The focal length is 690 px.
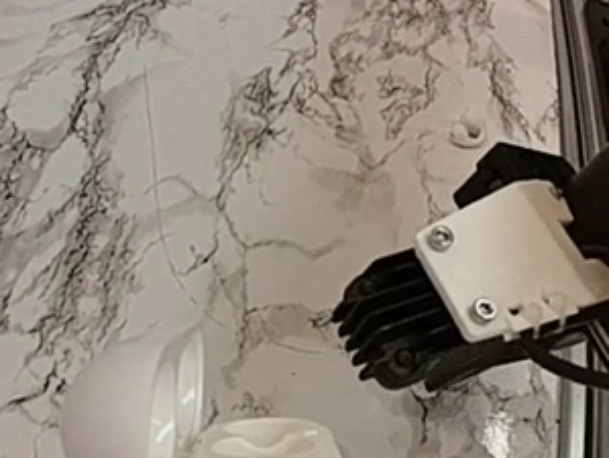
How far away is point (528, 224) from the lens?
0.211m

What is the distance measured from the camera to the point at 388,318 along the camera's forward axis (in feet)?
0.630

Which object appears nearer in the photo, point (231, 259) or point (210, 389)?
point (210, 389)

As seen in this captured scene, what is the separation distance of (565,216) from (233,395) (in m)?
0.170

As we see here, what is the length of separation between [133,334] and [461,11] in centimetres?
39.4

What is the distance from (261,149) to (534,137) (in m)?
0.193

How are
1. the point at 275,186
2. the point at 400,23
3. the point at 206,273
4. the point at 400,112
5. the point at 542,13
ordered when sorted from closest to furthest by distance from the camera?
1. the point at 206,273
2. the point at 275,186
3. the point at 400,112
4. the point at 400,23
5. the point at 542,13

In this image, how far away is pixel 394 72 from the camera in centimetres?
48.7

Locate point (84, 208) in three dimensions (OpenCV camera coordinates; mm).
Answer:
(-122, -11, 368)

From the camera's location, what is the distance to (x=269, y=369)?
32.4cm

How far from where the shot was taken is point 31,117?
40.7 cm

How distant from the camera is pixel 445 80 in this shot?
488mm

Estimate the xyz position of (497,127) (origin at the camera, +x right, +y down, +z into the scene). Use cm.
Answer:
(13.5, -6.9, 46.3)

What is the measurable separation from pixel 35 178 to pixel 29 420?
0.151m

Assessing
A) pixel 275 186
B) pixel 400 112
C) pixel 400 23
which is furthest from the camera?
pixel 400 23

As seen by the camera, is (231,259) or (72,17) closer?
(231,259)

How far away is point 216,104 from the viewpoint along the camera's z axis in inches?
17.23

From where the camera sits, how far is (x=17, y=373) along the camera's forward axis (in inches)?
11.82

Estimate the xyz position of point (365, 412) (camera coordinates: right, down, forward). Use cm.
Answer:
(2.9, 8.6, 31.6)

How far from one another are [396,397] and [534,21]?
1.280 feet

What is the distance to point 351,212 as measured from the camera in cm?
39.4

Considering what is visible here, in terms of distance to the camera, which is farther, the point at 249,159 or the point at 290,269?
the point at 249,159

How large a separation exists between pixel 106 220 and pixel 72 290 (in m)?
0.048
